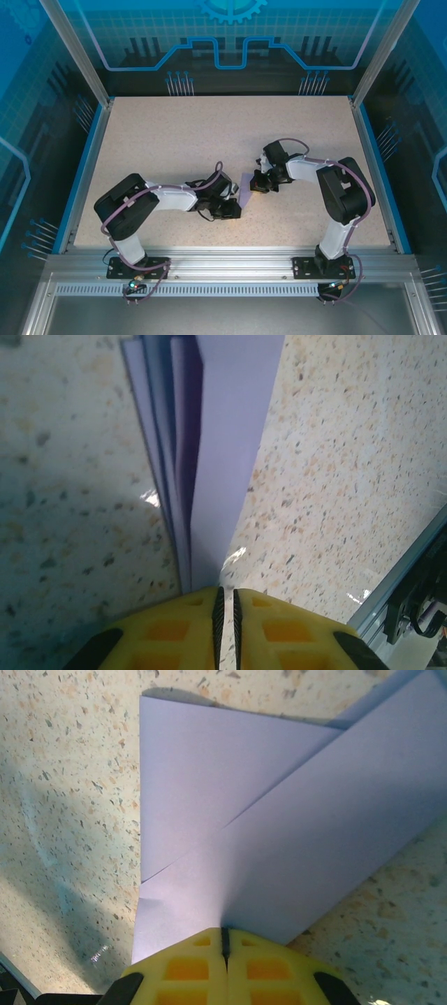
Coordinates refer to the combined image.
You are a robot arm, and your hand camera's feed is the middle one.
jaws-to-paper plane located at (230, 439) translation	Right by 0.1 cm, up by 5.5 cm, forward by 0.3 cm
